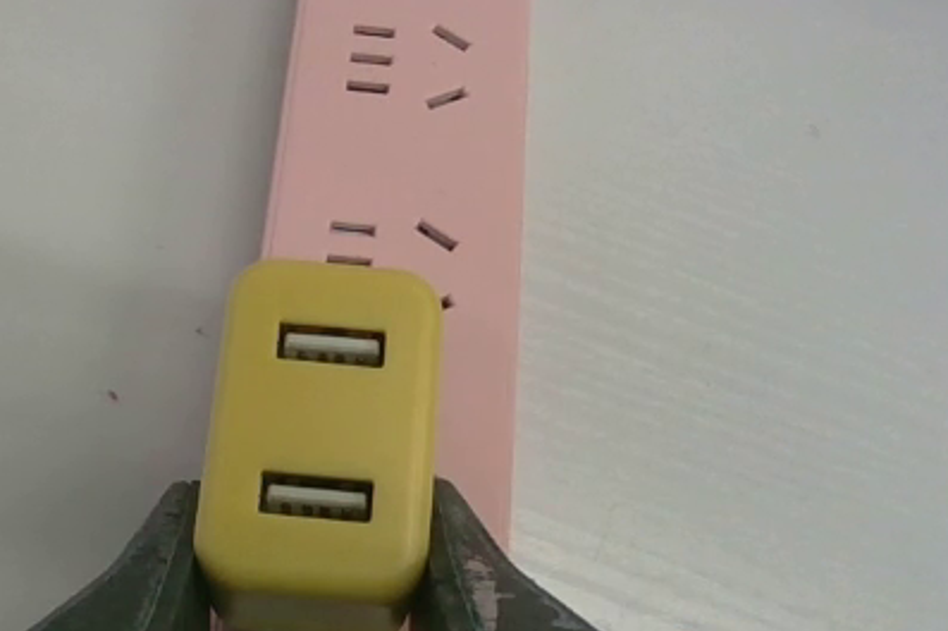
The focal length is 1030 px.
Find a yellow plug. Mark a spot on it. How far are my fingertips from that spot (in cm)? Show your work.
Where the fingertips would meet: pixel (318, 503), depth ≈ 14.9 cm
Yellow plug: pixel (318, 464), depth ≈ 11.3 cm
Forward = object depth − fingertip depth = 11.3 − 14.9 = -3.6 cm
Right of the fingertips ≈ 0.0 cm
Down from the fingertips ≈ -0.9 cm
Straight-line distance = √(forward² + right² + down²) = √((-3.6)² + 0.0² + (-0.9)²) = 3.7 cm
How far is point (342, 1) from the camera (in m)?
0.191
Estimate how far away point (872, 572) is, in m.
0.190
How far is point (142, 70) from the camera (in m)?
0.218
